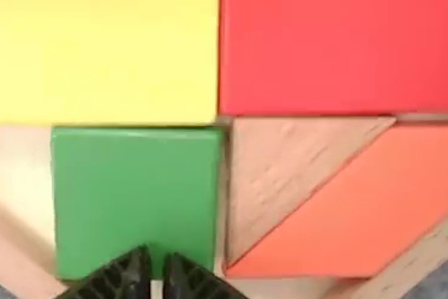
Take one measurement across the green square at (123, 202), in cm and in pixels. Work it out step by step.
True size ≈ 3.6 cm
Endpoints: (54, 203), (218, 202)
Size in the image = √((218 − 54)² + (203 − 202)²) = 164 px
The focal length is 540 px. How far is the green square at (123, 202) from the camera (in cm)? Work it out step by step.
Depth = focal length × true size / size in the image = 540 × 3.6 / 164 = 11.9 cm
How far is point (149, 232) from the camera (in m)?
0.121
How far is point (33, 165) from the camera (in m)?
0.124
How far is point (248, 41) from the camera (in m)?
0.109
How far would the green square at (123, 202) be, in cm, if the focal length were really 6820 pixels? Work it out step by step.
Depth = focal length × true size / size in the image = 6820 × 3.6 / 164 = 149.7 cm
